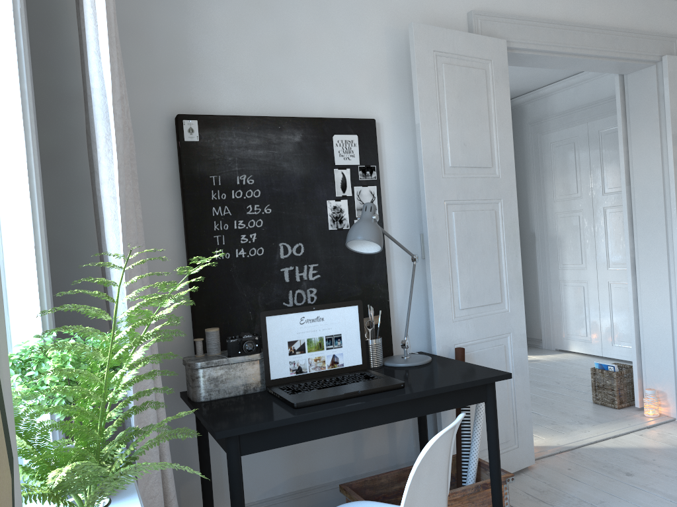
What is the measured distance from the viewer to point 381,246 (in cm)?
232

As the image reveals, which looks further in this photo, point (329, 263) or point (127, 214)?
point (329, 263)

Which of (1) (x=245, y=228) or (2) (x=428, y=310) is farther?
(2) (x=428, y=310)

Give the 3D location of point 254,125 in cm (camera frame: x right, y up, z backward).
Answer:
(-37, 62, -260)

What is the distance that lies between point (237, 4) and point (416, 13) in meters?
0.95

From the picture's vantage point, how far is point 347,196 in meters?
2.79

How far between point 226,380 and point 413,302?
3.77 ft

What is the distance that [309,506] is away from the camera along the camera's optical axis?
2.74m

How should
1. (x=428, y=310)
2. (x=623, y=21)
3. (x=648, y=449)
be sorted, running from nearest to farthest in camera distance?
(x=428, y=310) → (x=648, y=449) → (x=623, y=21)

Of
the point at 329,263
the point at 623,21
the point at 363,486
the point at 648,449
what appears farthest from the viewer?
the point at 623,21

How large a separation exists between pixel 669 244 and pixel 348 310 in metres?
2.53

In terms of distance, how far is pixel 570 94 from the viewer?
5.95m

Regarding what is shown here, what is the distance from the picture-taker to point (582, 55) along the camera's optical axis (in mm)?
3489

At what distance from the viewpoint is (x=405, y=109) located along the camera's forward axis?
2.99 metres

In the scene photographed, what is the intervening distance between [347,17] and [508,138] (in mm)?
1067

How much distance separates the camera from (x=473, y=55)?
9.92 feet

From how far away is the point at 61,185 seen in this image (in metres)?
2.33

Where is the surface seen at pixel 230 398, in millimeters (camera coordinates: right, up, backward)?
(-409, -508, -2218)

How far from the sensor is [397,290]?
296cm

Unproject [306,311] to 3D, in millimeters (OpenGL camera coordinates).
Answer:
(-128, -191, -2346)

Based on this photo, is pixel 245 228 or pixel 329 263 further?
pixel 329 263

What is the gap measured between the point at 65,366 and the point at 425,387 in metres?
1.30

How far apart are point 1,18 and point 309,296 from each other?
1620 millimetres
